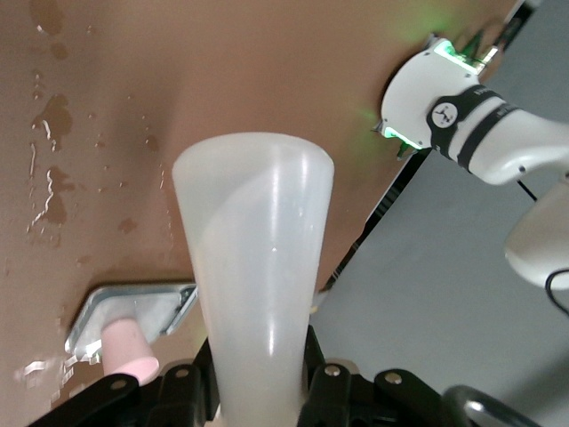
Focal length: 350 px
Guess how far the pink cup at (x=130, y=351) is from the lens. about 50.4 centimetres
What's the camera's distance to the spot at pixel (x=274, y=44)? about 42.4 centimetres
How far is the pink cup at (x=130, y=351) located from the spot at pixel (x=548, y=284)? about 58.2 centimetres
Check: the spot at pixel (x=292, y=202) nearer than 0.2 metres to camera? yes
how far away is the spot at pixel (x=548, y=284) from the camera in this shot about 43.7 centimetres
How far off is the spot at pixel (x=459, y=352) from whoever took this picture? about 134.6 centimetres
